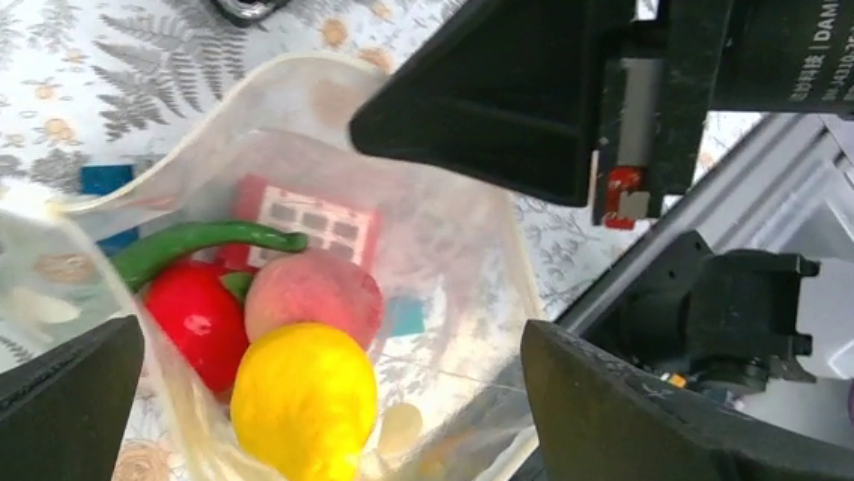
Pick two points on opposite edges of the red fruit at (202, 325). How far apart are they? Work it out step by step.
Physical size ≈ 4.3 cm
Endpoints: (175, 346), (238, 299)
Size in pixels = √((238 - 175)² + (346 - 299)²) = 79 px
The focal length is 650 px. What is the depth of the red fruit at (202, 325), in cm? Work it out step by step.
Depth = focal length · physical size / size in pixels = 650 · 4.3 / 79 = 35.4 cm
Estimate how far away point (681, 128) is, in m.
0.145
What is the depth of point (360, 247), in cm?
43.3
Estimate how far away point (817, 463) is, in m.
0.068
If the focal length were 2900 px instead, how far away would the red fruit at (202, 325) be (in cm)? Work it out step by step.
Depth = focal length · physical size / size in pixels = 2900 · 4.3 / 79 = 157.8 cm
